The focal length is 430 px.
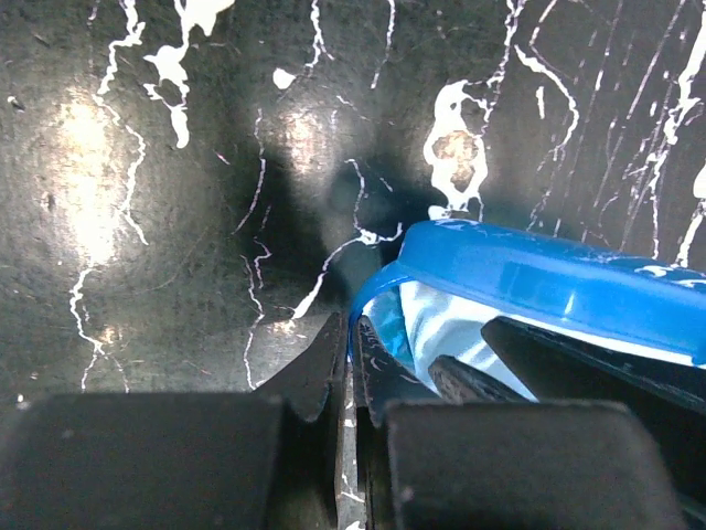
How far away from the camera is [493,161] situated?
0.508ft

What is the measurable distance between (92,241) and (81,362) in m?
0.04

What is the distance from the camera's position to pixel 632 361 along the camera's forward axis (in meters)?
0.11

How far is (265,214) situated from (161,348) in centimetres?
5.8

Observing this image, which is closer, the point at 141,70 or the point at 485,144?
the point at 141,70

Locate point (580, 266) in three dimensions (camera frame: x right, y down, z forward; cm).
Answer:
(5.0, -0.1, 9.5)

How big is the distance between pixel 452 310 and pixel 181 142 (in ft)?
0.34

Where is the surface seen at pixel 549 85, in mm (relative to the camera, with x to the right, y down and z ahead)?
(69, -65, 150)

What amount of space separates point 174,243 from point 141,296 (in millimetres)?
21

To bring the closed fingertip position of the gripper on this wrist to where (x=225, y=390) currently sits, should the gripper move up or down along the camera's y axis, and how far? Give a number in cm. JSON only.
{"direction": "down", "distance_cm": 2.5}

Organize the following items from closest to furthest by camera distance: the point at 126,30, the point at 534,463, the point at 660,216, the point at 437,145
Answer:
1. the point at 534,463
2. the point at 126,30
3. the point at 437,145
4. the point at 660,216

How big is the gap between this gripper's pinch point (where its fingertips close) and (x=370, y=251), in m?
0.03

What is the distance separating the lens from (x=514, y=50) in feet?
0.47

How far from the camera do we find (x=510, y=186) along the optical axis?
0.16 meters

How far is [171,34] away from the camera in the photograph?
11.5cm

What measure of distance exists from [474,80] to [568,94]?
0.04 meters

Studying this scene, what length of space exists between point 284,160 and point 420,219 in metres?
0.05

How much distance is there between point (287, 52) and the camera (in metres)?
0.12

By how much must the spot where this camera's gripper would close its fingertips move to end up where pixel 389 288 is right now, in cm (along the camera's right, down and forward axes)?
(1.5, -1.2, 1.0)

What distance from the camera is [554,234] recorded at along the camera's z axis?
0.571 feet

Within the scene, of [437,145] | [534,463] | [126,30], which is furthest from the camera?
[437,145]

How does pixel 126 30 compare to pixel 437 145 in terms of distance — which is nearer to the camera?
pixel 126 30

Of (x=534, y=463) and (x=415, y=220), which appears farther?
(x=415, y=220)

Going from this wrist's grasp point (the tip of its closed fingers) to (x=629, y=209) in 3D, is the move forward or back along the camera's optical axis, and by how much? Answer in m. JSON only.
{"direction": "forward", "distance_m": 0.031}

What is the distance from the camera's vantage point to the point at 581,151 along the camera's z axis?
0.16m

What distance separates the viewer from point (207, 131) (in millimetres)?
126

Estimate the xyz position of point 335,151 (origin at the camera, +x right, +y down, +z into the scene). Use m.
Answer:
(-0.006, -0.038, 0.138)
